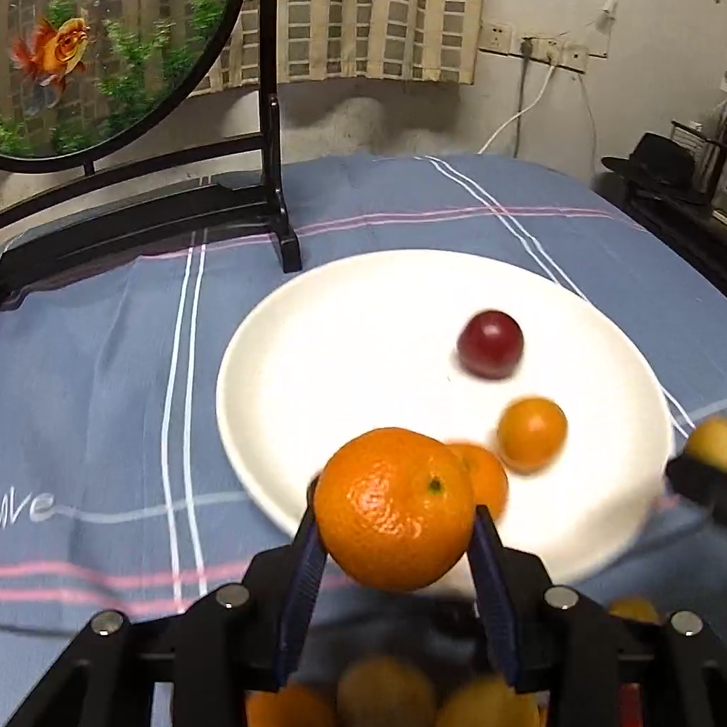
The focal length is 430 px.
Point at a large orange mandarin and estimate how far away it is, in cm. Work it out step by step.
Pixel: (395, 507)
Edge pixels: (312, 495), (471, 522)
Apparent size = √((471 - 312)² + (522 - 495)²) = 161 px
Physical size ≈ 4.0 cm
Depth = focal length · physical size / apparent size = 430 · 4.0 / 161 = 10.7 cm
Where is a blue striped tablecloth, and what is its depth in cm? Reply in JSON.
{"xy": [65, 394], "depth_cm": 23.5}
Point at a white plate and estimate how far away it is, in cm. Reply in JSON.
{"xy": [338, 337], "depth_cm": 27.4}
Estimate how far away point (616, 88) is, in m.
0.886
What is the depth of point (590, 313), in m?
0.278
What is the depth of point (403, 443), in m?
0.109
